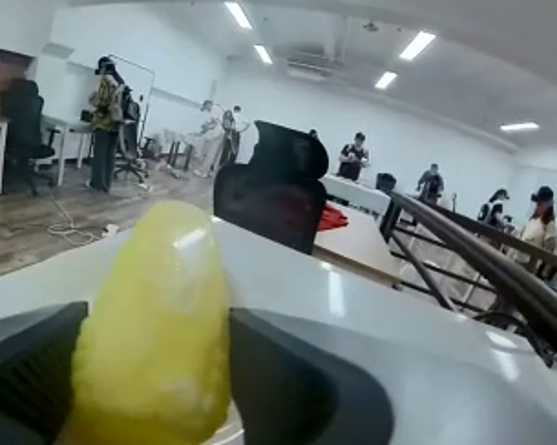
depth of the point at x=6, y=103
Approximately 5.4 ft
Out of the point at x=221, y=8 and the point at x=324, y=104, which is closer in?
The point at x=221, y=8
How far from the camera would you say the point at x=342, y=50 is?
Approximately 16.1 ft
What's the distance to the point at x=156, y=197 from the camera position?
Approximately 10.2 ft
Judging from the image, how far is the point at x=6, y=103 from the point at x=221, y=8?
Approximately 12.8 ft
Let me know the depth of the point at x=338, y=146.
Approximately 18.6 ft
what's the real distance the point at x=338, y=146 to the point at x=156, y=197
Approximately 12.8 ft
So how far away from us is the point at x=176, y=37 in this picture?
Approximately 12.4 ft
